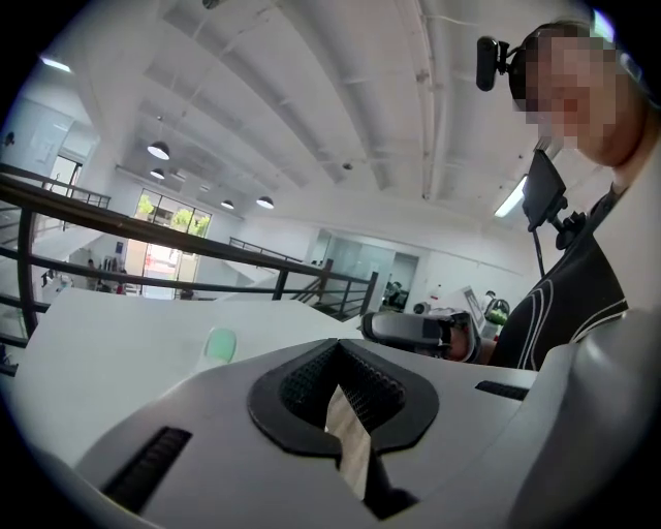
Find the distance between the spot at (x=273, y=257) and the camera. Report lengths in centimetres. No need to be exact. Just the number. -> 110
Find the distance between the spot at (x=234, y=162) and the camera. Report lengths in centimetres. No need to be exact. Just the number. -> 457
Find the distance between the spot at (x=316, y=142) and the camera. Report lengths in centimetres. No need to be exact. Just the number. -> 351
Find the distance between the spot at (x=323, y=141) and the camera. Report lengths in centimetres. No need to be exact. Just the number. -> 339
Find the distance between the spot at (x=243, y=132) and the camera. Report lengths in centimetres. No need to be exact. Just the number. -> 326
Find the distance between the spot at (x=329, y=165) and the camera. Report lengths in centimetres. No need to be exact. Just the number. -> 439
